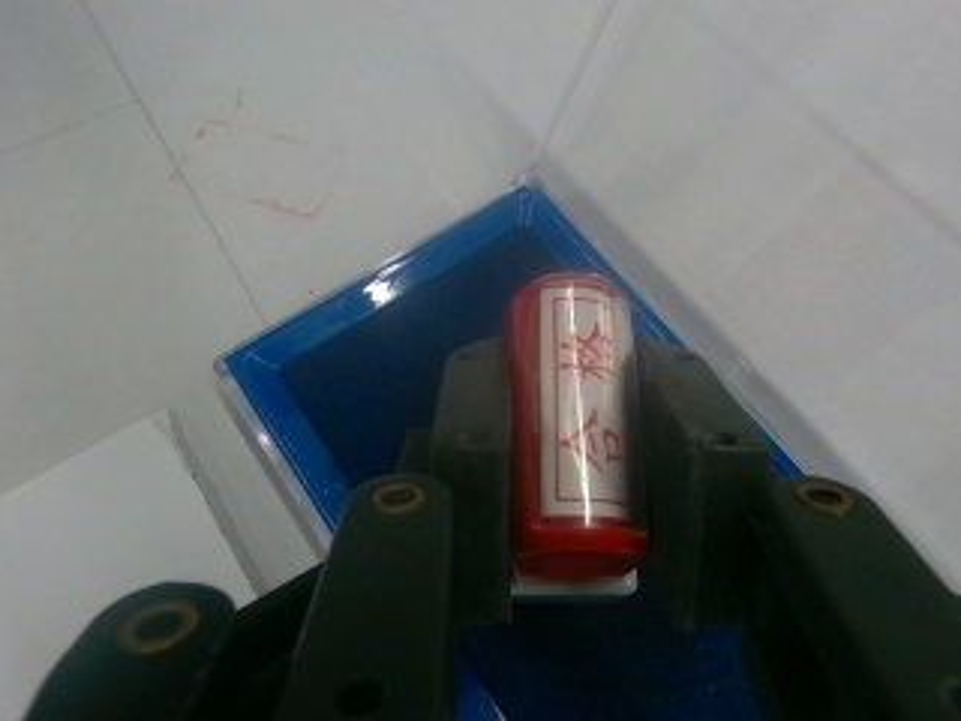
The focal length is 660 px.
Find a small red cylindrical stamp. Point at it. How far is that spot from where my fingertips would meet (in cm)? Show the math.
Where the fingertips would meet: at (564, 397), depth ≈ 11.2 cm
Small red cylindrical stamp: at (569, 334), depth ≈ 9.7 cm
Ahead = object depth - fingertip depth = 9.7 - 11.2 = -1.5 cm
Right of the fingertips ≈ 0.0 cm
Down from the fingertips ≈ -1.0 cm
Straight-line distance = √(ahead² + right² + down²) = √((-1.5)² + 0.0² + (-1.0)²) = 1.8 cm
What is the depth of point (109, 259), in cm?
16.5
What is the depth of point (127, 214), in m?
0.171
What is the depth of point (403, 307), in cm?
14.6
